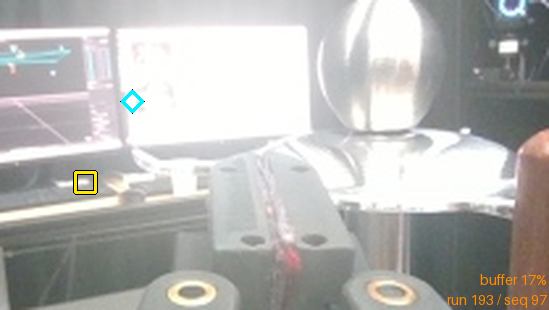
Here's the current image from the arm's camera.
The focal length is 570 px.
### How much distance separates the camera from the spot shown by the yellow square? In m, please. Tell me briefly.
It's 1.56 m away.

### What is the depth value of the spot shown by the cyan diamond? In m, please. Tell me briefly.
Roughly 1.65 m from the viewpoint.

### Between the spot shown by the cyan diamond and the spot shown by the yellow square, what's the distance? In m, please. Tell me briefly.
My estimate is 0.28 m.

